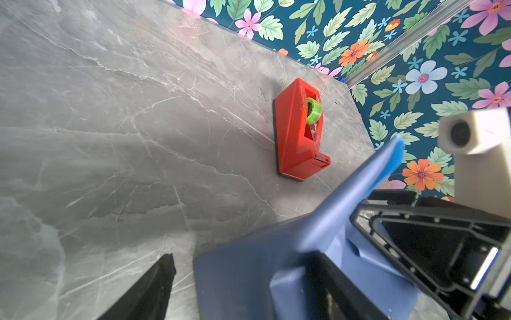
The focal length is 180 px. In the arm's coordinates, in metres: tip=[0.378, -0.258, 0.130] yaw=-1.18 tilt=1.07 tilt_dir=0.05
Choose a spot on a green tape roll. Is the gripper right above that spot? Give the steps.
Green tape roll: at (314, 111)
Spot straight below the gripper: (182, 266)
Offset right in the picture ≈ 0.154 m
Offset up in the picture ≈ 0.204 m
Picture right, in the arm's axes = (cos(yaw), sin(yaw)) = (cos(-1.18), sin(-1.18)) = (0.381, -0.925)
Picture up, in the arm's axes = (-sin(yaw), cos(yaw)) = (0.925, 0.381)
Move = offset right × picture right + offset up × picture up = 0.154 × (0.381, -0.925) + 0.204 × (0.925, 0.381) = (0.247, -0.065) m
Target = tip + move = (0.378, -0.258) + (0.247, -0.065) = (0.625, -0.323) m
Distance to move = √(0.247² + (-0.065)²) = 0.255 m
Lined up (within 0.02 m)? 0.255 ≥ 0.02, so no
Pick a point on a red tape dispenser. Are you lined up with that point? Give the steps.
Red tape dispenser: at (299, 109)
Spot straight below the gripper: (182, 266)
Offset right in the picture ≈ 0.135 m
Offset up in the picture ≈ 0.210 m
Picture right, in the arm's axes = (cos(yaw), sin(yaw)) = (cos(-1.18), sin(-1.18)) = (0.381, -0.925)
Picture up, in the arm's axes = (-sin(yaw), cos(yaw)) = (0.925, 0.381)
Move = offset right × picture right + offset up × picture up = 0.135 × (0.381, -0.925) + 0.210 × (0.925, 0.381) = (0.246, -0.045) m
Target = tip + move = (0.378, -0.258) + (0.246, -0.045) = (0.624, -0.303) m
Distance to move = √(0.246² + (-0.045)²) = 0.250 m
Lined up (within 0.02 m)? 0.250 ≥ 0.02, so no
